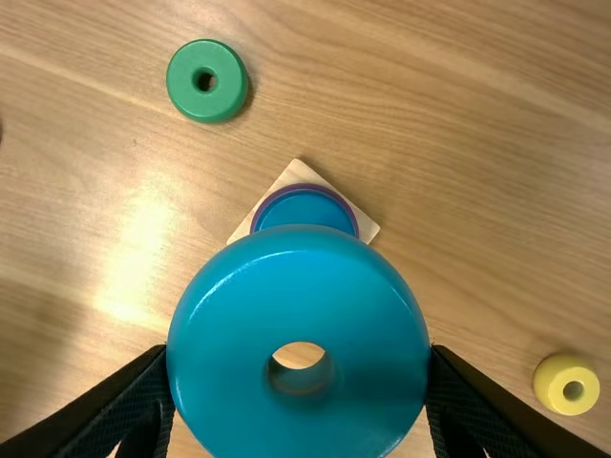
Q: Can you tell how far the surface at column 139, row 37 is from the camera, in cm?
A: Estimated at 27.5cm.
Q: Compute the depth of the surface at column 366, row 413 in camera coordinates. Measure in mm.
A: It's 81mm away.
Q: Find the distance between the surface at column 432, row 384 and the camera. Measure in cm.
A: 7.6cm from the camera.
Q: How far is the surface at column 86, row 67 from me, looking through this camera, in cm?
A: About 27.7cm.
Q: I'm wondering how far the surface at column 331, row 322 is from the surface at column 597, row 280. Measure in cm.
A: approx 33.8cm
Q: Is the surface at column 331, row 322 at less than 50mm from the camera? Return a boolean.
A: false
